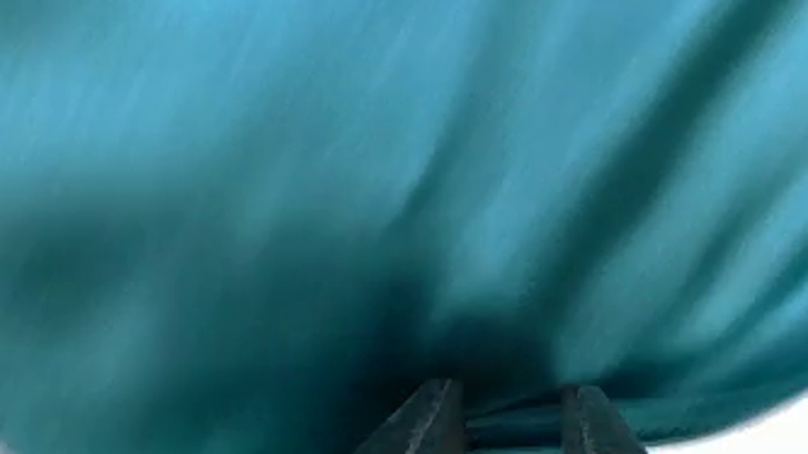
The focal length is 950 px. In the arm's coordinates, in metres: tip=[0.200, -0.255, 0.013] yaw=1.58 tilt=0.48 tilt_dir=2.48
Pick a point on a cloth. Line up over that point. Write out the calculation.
Cloth: at (258, 64)
Going straight down, the gripper lands at: (504, 386)
Offset right in the image ≈ -0.030 m
Offset up in the image ≈ 0.055 m
Image right, in the arm's axes = (cos(yaw), sin(yaw)) = (cos(1.58), sin(1.58)) = (-0.009, 1.000)
Image up, in the arm's axes = (-sin(yaw), cos(yaw)) = (-1.000, -0.009)
Move = offset right · image right + offset up · image up = -0.030 · (-0.009, 1.000) + 0.055 · (-1.000, -0.009) = (-0.055, -0.030) m
Target = tip + move = (0.200, -0.255) + (-0.055, -0.030) = (0.145, -0.285) m
Length of the move = √((-0.055)² + (-0.030)²) = 0.063 m
Lined up before moving (within 0.02 m)? 0.063 ≥ 0.02, so no
